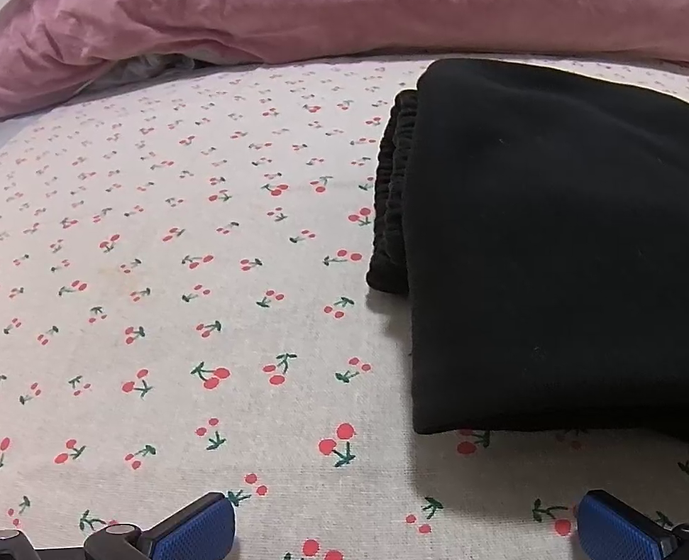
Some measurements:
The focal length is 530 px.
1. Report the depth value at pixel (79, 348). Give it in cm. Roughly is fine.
22 centimeters.
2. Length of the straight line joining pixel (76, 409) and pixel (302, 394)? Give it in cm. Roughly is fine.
10 centimeters.
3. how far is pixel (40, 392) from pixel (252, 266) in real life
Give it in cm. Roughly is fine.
12 centimeters.
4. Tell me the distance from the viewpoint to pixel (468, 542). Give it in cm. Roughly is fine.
13 centimeters.
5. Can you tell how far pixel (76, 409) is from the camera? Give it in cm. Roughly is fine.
19 centimeters.
